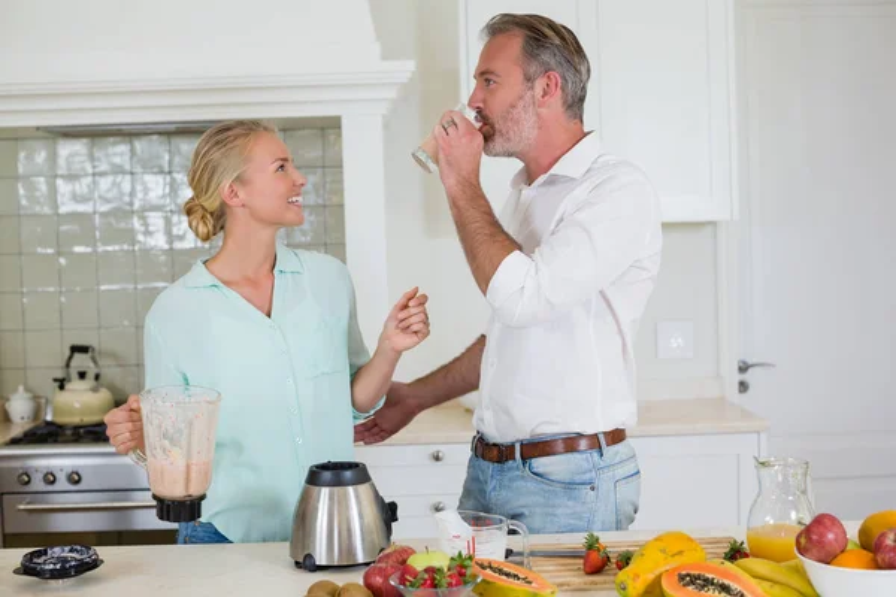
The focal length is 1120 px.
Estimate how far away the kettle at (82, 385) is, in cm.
373.8
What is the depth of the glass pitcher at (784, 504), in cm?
167.6
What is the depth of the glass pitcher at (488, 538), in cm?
172.9
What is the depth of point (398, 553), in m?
1.69
